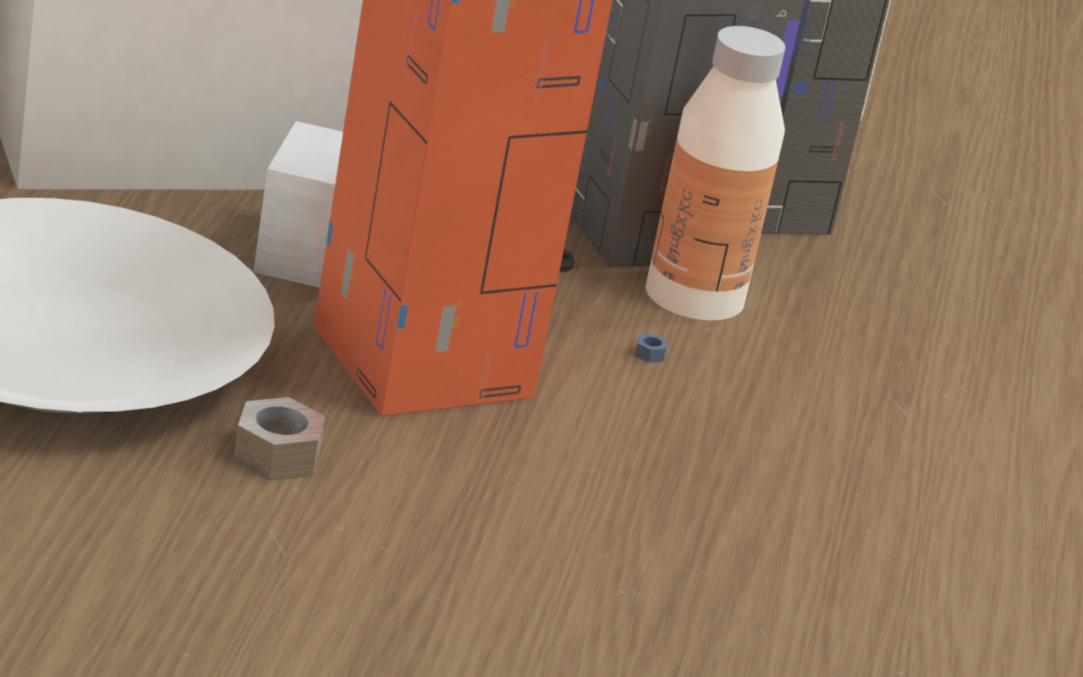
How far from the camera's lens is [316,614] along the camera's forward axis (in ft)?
3.527

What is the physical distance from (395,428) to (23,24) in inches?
10.49

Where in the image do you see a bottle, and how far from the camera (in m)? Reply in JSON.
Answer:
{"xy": [720, 180], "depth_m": 1.285}

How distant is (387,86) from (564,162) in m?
0.077

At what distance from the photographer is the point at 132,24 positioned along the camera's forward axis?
1.293 m

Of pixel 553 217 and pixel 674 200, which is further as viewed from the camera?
pixel 674 200

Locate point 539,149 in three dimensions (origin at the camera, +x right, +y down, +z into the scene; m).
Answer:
(-0.001, -0.076, 1.166)

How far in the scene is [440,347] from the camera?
47.11 inches

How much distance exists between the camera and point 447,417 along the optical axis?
1210 mm

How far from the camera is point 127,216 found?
4.158 feet

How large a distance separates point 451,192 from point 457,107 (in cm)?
3.8

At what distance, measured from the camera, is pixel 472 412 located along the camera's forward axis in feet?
3.993

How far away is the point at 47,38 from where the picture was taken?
4.212 ft

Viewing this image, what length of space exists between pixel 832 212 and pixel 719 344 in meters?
0.137

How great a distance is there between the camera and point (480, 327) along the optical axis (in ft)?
3.939

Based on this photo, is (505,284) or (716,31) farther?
(716,31)

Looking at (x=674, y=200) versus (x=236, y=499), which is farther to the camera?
(x=674, y=200)

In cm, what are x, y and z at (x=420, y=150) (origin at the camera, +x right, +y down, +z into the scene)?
(-4.7, -7.4, 114.5)
